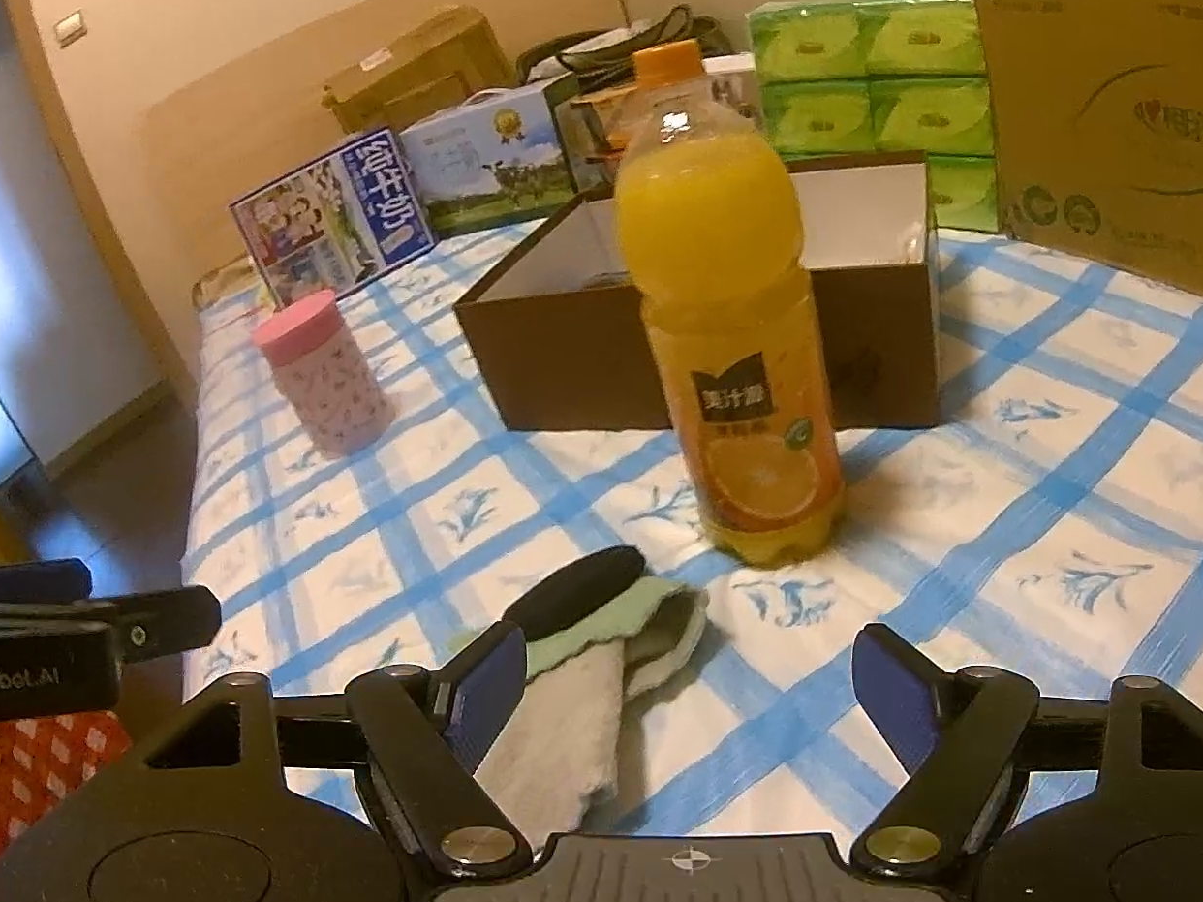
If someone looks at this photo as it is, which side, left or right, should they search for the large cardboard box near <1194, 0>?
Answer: Right.
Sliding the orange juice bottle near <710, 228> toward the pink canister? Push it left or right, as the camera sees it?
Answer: Left.
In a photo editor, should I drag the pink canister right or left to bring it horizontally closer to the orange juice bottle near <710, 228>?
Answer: Right.
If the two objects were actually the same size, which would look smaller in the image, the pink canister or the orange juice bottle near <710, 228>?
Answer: The pink canister.
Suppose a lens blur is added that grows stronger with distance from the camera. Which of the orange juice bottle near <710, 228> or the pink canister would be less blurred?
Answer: The orange juice bottle.
